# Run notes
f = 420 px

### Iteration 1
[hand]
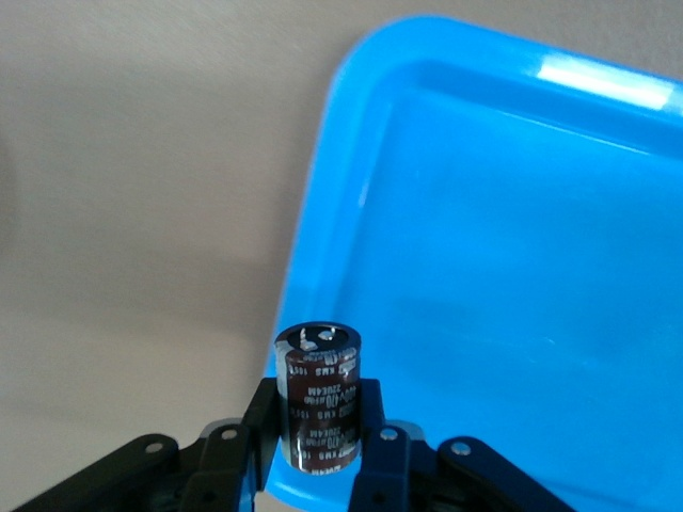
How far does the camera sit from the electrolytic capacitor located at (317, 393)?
0.134 m.

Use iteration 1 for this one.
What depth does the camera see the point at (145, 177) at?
0.213 m.


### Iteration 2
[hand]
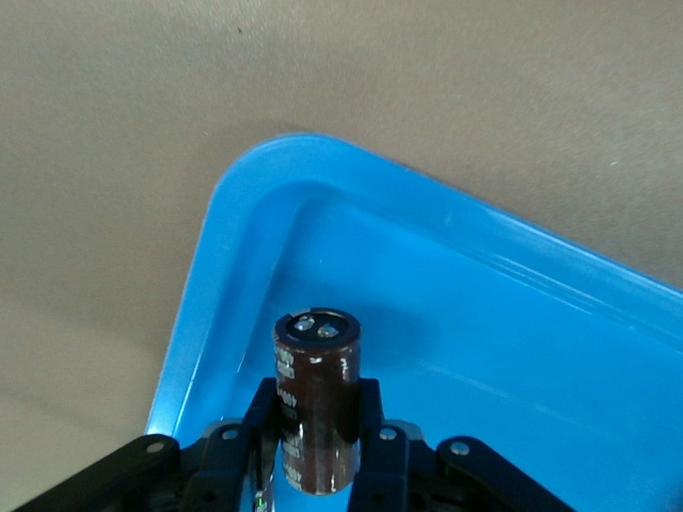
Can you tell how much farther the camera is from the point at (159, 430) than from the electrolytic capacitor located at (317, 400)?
0.037 m.

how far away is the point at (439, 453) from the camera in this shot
0.109 m.


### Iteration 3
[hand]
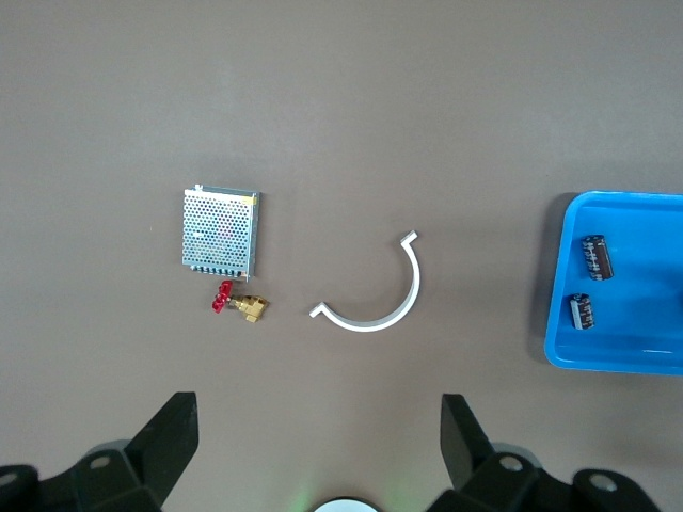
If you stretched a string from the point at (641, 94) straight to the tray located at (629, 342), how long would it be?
0.364 m.

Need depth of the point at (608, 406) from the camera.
0.658 m.

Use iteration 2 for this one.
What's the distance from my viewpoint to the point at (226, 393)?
0.191 m.

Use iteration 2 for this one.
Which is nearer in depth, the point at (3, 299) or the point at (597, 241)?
The point at (597, 241).

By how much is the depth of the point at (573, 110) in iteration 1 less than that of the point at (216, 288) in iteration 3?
0.480 m.

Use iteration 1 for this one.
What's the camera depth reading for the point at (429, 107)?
0.184 m.

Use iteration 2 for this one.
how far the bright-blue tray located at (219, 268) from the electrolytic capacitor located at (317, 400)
0.055 m.

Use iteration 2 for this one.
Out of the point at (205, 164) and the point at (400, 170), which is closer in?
The point at (400, 170).

